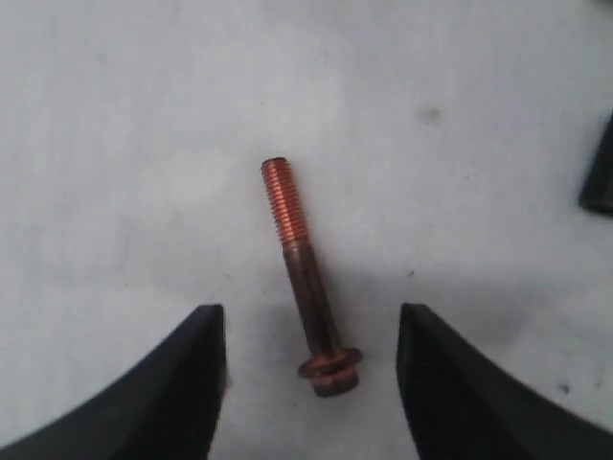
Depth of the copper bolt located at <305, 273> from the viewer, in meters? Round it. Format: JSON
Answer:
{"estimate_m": 0.15}
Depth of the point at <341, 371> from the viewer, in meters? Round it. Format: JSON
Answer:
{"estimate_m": 0.15}
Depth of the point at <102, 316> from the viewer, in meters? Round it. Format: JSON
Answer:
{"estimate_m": 0.15}
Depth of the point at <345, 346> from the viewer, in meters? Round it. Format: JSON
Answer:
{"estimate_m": 0.16}
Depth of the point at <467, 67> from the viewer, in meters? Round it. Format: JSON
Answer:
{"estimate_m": 0.16}
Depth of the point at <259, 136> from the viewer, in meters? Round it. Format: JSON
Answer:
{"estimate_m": 0.16}
